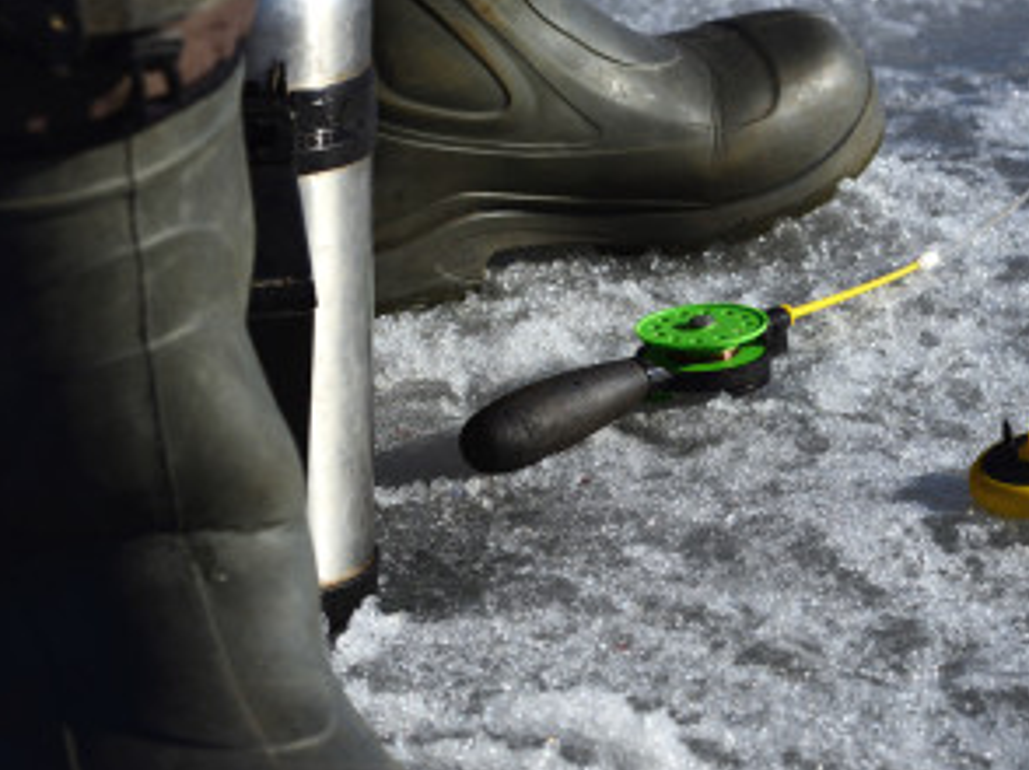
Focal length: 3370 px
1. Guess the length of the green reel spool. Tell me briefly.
Roughly 0.07 m.
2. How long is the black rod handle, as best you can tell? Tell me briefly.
Best guess, 0.11 m.
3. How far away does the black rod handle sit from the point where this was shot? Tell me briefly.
About 1.65 m from the camera.
